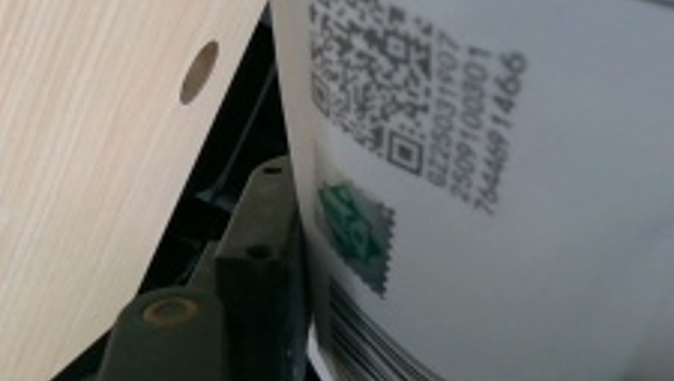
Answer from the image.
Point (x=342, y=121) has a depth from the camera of 6.4 centimeters.
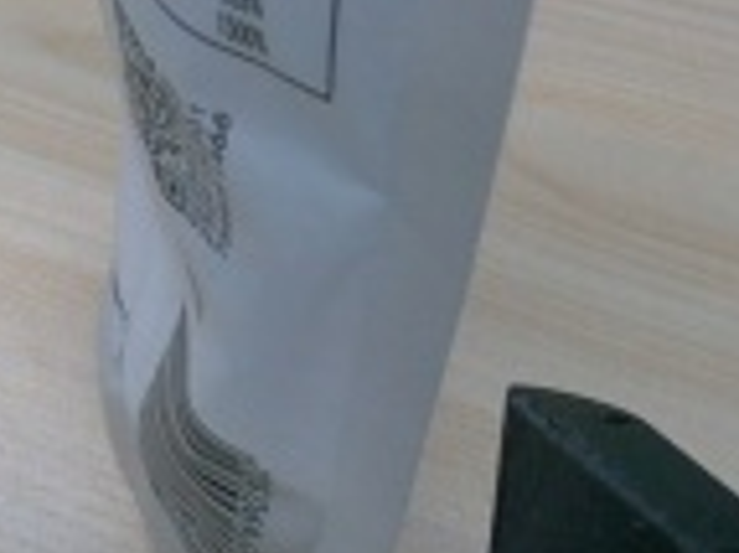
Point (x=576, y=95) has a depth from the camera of 22.8 centimeters.
